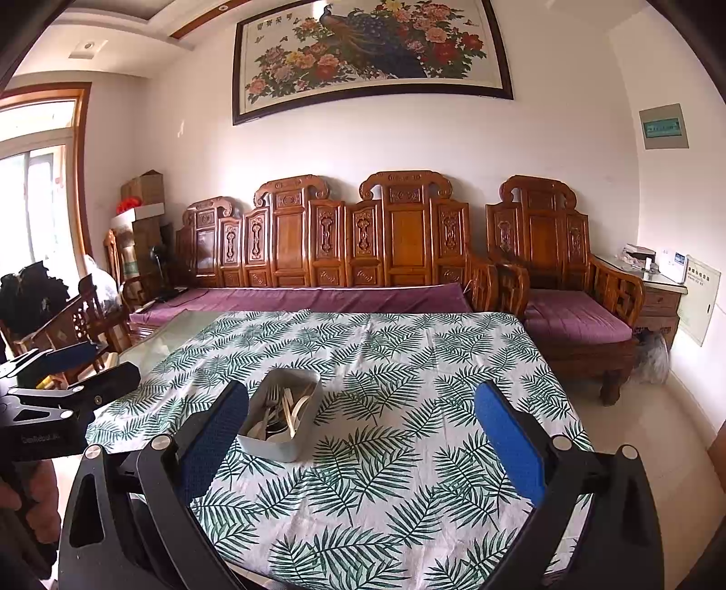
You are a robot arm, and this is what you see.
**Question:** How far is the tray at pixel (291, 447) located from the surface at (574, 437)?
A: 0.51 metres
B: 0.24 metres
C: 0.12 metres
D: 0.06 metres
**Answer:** A: 0.51 metres

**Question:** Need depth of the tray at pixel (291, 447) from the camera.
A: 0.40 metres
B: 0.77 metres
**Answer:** A: 0.40 metres

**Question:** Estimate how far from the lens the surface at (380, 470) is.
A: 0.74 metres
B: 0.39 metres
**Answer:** B: 0.39 metres

